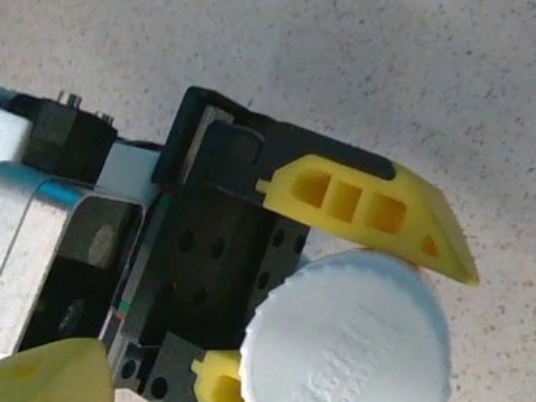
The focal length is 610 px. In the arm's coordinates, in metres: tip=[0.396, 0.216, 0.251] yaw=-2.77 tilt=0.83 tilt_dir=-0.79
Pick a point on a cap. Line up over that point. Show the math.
Cap: pixel (345, 354)
Where the gripper would land: (399, 359)
Offset right in the image ≈ -0.009 m
Offset up in the image ≈ 0.000 m
Image right, in the arm's axes = (cos(yaw), sin(yaw)) = (cos(-2.77), sin(-2.77)) = (-0.932, -0.363)
Image up, in the arm's axes = (-sin(yaw), cos(yaw)) = (0.363, -0.932)
Move = offset right × image right + offset up × image up = -0.009 × (-0.932, -0.363) + 0.000 × (0.363, -0.932) = (0.008, 0.003) m
Target = tip + move = (0.396, 0.216) + (0.008, 0.003) = (0.404, 0.219) m
Distance to move = √(0.008² + 0.003²) = 0.009 m
Lined up to begin with (within 0.02 m)? 0.009 < 0.02, so yes
